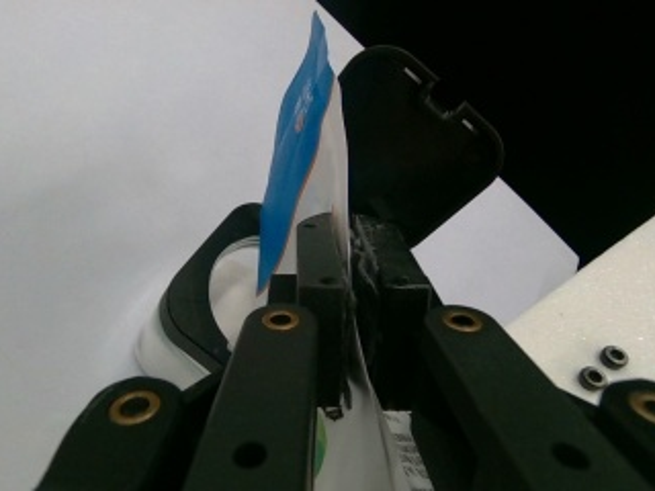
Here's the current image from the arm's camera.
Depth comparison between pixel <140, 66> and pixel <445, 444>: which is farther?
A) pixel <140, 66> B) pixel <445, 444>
A
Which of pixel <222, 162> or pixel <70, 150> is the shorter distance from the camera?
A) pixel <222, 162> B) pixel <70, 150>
B
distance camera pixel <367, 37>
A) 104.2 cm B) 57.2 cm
B
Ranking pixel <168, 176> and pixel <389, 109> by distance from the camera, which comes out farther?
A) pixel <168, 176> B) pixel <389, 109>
A
